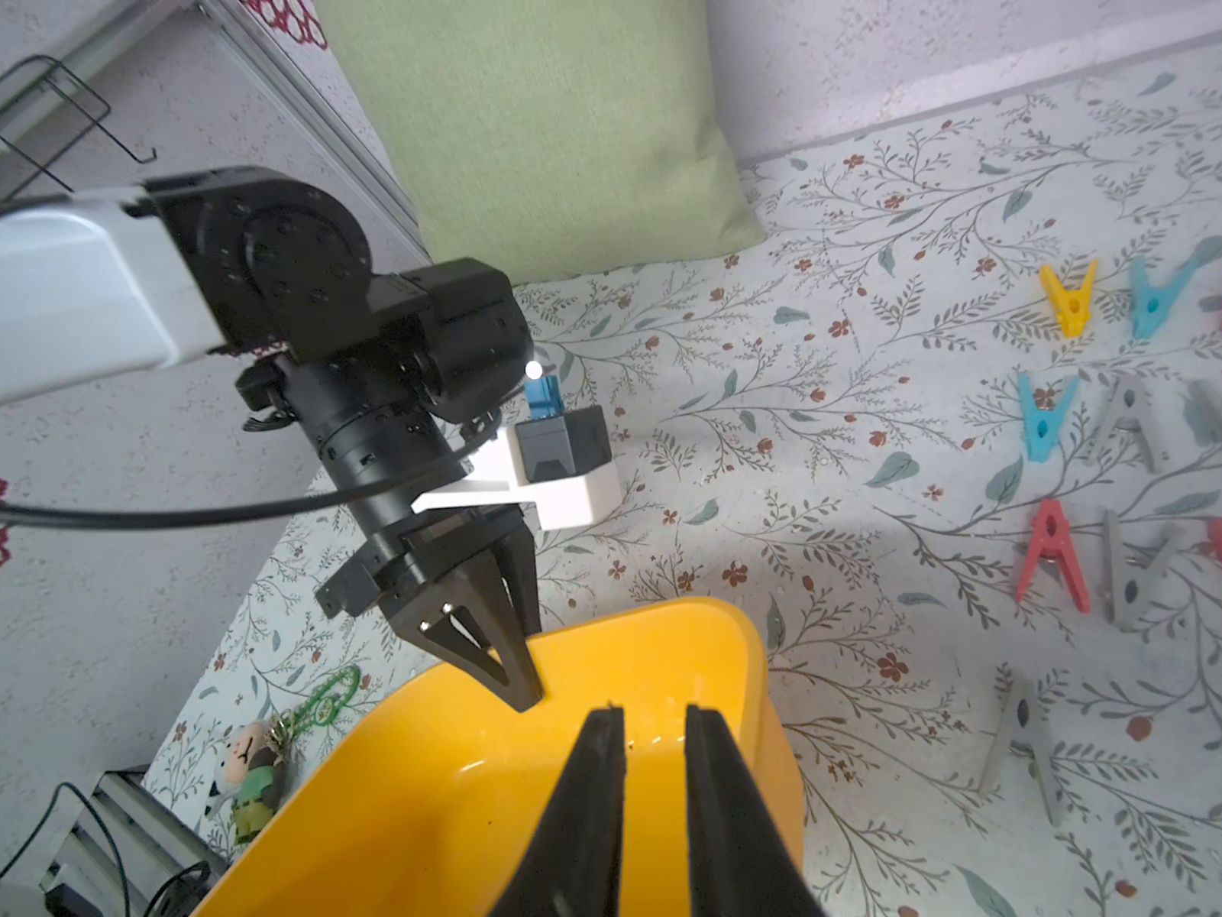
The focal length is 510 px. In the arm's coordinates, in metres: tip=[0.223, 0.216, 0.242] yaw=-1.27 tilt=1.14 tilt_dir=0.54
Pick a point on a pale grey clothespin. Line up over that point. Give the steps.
Pale grey clothespin: pixel (1022, 720)
Spot straight below the gripper: (858, 806)
Offset right in the image ≈ 0.082 m
Offset up in the image ≈ 0.031 m
Image right, in the arm's axes = (cos(yaw), sin(yaw)) = (cos(-1.27), sin(-1.27)) = (0.296, -0.955)
Image up, in the arm's axes = (-sin(yaw), cos(yaw)) = (0.955, 0.296)
Move = offset right × image right + offset up × image up = 0.082 × (0.296, -0.955) + 0.031 × (0.955, 0.296) = (0.054, -0.069) m
New position = tip + move = (0.223, 0.216) + (0.054, -0.069) = (0.277, 0.147) m
Distance to move = √(0.054² + (-0.069)²) = 0.088 m
Lined up to begin with (within 0.02 m)? 0.088 ≥ 0.02, so no
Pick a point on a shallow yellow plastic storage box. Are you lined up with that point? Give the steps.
Shallow yellow plastic storage box: pixel (406, 829)
Spot straight below the gripper: (858, 806)
Offset right in the image ≈ -0.222 m
Offset up in the image ≈ -0.013 m
Image right, in the arm's axes = (cos(yaw), sin(yaw)) = (cos(-1.27), sin(-1.27)) = (0.296, -0.955)
Image up, in the arm's axes = (-sin(yaw), cos(yaw)) = (0.955, 0.296)
Move = offset right × image right + offset up × image up = -0.222 × (0.296, -0.955) + (-0.013) × (0.955, 0.296) = (-0.078, 0.208) m
New position = tip + move = (0.223, 0.216) + (-0.078, 0.208) = (0.145, 0.424) m
Distance to move = √((-0.078)² + 0.208²) = 0.222 m
Lined up (within 0.02 m)? 0.222 ≥ 0.02, so no
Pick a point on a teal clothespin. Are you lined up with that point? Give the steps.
Teal clothespin: pixel (1042, 422)
Spot straight below the gripper: (858, 806)
Offset right in the image ≈ 0.142 m
Offset up in the image ≈ 0.176 m
Image right, in the arm's axes = (cos(yaw), sin(yaw)) = (cos(-1.27), sin(-1.27)) = (0.296, -0.955)
Image up, in the arm's axes = (-sin(yaw), cos(yaw)) = (0.955, 0.296)
Move = offset right × image right + offset up × image up = 0.142 × (0.296, -0.955) + 0.176 × (0.955, 0.296) = (0.210, -0.084) m
New position = tip + move = (0.223, 0.216) + (0.210, -0.084) = (0.433, 0.132) m
Distance to move = √(0.210² + (-0.084)²) = 0.226 m
Lined up (within 0.02 m)? 0.226 ≥ 0.02, so no
